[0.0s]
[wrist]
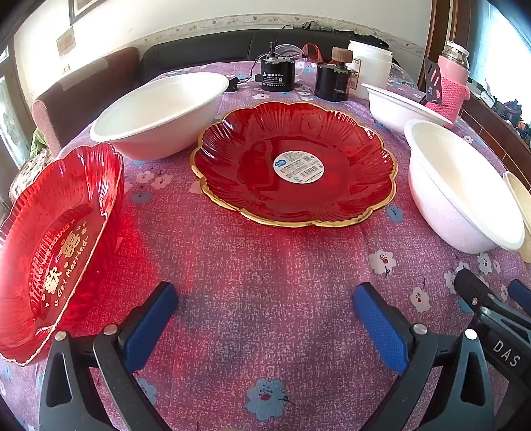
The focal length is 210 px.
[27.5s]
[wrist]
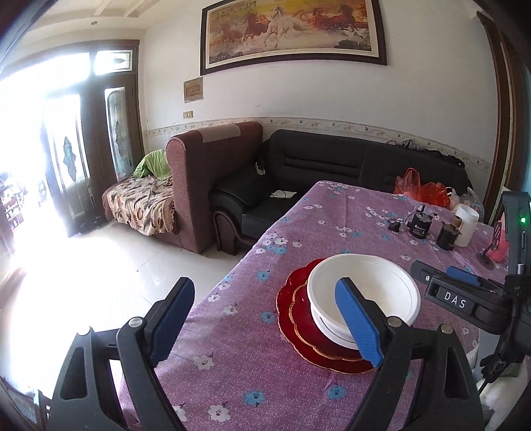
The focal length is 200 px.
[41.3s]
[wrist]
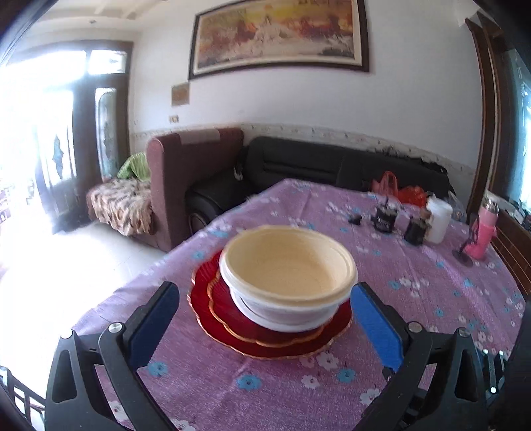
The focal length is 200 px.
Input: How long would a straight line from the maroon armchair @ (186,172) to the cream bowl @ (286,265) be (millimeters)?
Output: 1282 millimeters
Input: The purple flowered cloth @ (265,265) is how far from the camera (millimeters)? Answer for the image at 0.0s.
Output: 121 millimeters
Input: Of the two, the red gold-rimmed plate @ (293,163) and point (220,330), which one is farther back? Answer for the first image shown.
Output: the red gold-rimmed plate @ (293,163)
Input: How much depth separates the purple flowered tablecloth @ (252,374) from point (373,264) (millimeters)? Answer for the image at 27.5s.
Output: 68 millimeters
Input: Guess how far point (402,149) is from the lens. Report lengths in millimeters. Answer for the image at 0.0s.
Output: 204 millimeters
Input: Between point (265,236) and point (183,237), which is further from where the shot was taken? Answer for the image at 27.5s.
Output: point (183,237)
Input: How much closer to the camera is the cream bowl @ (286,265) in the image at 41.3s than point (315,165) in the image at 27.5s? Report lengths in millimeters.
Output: 1267 millimeters
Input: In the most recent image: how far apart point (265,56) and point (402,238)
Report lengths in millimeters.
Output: 1945 millimeters
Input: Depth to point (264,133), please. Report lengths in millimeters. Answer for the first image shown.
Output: 197 millimeters
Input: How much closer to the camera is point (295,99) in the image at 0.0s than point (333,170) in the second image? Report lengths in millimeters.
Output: 1204 millimeters
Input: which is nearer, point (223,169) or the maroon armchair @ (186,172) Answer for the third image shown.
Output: the maroon armchair @ (186,172)
